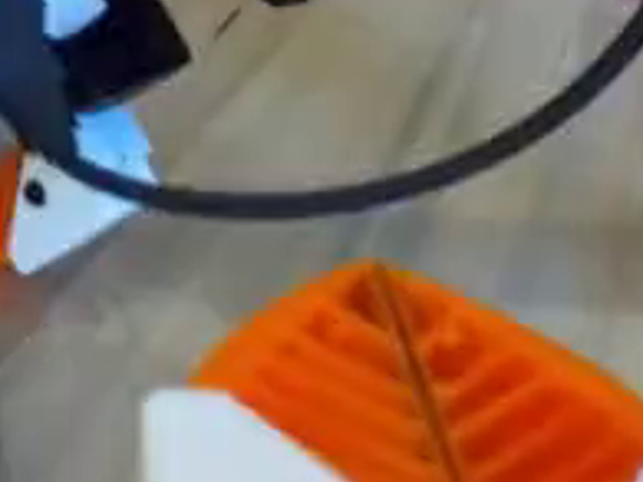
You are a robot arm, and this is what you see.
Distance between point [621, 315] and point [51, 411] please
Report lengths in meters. 0.245 meters
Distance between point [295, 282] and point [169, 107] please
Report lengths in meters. 0.139 meters
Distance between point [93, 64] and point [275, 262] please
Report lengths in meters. 0.141 meters
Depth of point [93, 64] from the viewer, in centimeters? 38.5 centimeters
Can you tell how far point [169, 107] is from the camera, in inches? 22.9 inches
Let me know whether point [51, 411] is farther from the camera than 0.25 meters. Yes
